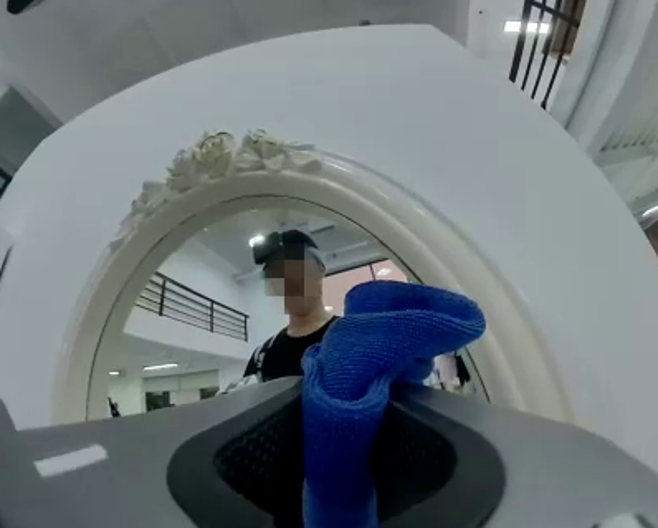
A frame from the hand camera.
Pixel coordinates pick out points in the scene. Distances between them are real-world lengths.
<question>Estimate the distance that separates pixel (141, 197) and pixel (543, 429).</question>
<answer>~40.2cm</answer>
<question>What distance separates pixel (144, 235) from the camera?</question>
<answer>~28.4cm</answer>
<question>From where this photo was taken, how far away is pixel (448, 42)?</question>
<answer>~41.5cm</answer>
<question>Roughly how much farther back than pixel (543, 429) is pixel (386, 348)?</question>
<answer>~4.1cm</answer>
